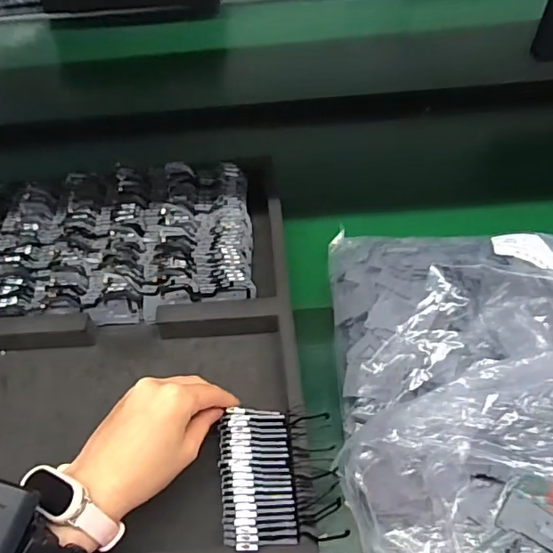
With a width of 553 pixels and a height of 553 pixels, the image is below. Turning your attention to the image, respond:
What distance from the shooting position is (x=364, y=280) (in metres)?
0.446

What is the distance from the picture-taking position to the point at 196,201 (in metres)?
0.534

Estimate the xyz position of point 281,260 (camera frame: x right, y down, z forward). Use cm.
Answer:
(0.4, -1.0, 47.6)

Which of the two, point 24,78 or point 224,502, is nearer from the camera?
point 224,502

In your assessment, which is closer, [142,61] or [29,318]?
[29,318]

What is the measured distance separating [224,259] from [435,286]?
0.183 metres

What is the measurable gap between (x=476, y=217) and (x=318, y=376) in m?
0.448

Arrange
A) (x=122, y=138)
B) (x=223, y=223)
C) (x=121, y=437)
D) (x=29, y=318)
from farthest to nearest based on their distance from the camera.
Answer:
(x=122, y=138), (x=223, y=223), (x=29, y=318), (x=121, y=437)

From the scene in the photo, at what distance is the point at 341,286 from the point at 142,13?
0.676m

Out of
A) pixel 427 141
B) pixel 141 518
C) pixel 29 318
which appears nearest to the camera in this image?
pixel 141 518

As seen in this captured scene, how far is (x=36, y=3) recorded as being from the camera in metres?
0.935

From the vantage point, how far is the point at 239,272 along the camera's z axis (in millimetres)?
454

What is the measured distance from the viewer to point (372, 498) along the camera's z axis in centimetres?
34.9

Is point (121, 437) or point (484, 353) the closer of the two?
point (121, 437)

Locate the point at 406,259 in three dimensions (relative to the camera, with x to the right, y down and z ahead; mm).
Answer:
(111, -9, 452)

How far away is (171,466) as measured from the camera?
298 millimetres

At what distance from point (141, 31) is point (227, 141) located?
0.727ft

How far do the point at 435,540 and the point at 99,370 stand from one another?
0.988 ft

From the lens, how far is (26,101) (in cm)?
94.0

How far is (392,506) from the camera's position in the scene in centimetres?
34.4

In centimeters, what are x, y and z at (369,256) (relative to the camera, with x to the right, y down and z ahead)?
(8.2, -1.3, 46.8)

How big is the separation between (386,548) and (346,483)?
0.053 metres

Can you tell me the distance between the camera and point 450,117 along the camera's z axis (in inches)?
33.36
